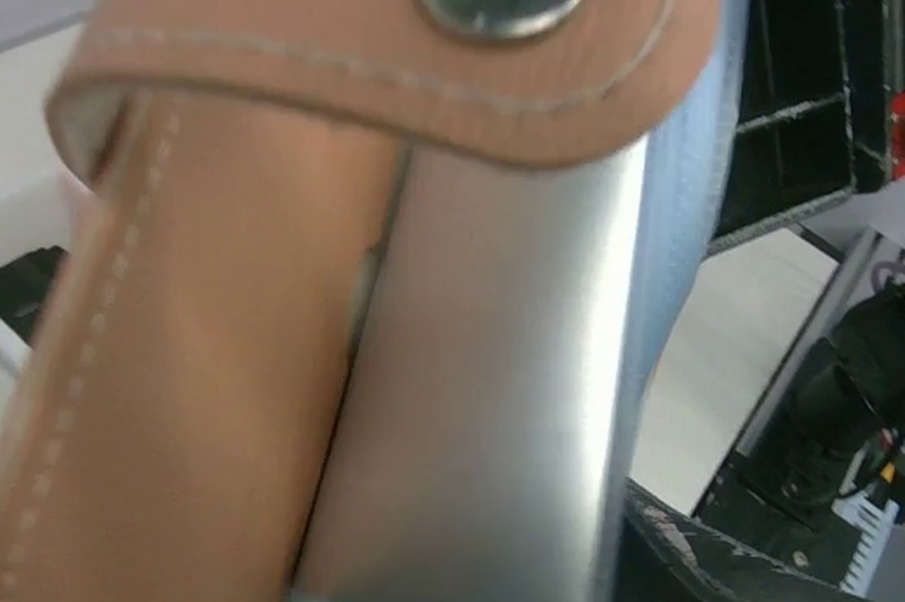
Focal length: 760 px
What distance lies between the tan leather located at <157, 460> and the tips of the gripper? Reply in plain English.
About 0.080 m.
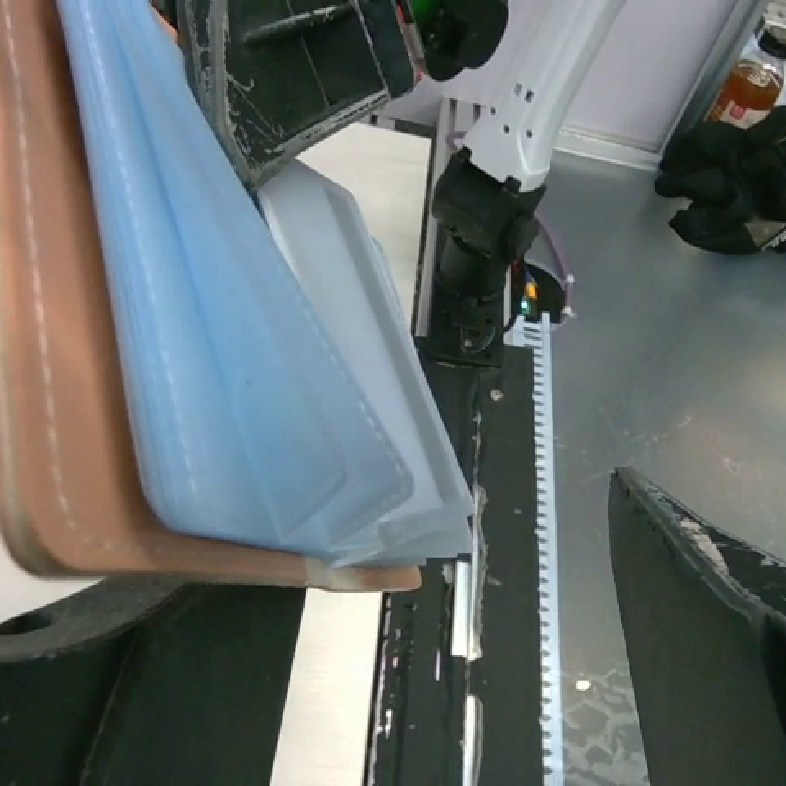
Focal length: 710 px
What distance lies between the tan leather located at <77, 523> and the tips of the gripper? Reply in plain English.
About 0.095 m.
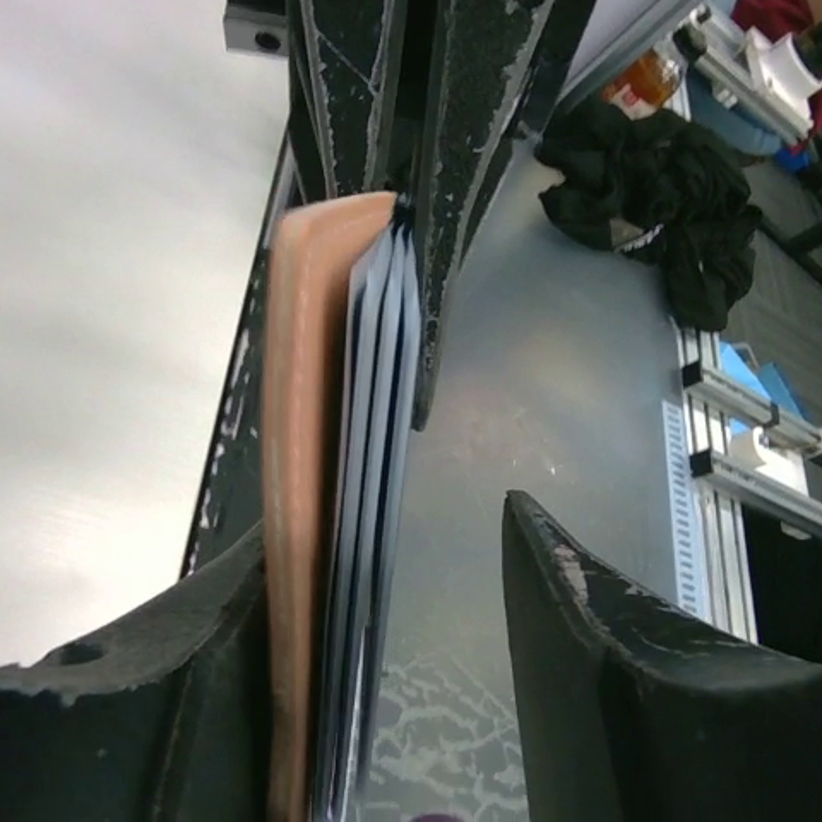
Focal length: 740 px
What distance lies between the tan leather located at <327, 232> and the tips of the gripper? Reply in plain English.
About 0.076 m.
